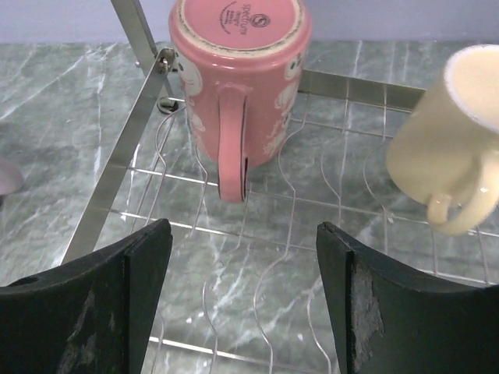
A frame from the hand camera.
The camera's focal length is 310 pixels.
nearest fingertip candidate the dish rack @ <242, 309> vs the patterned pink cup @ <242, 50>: The patterned pink cup
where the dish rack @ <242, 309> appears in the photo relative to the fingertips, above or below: Below
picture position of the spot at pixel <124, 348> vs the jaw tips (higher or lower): Lower
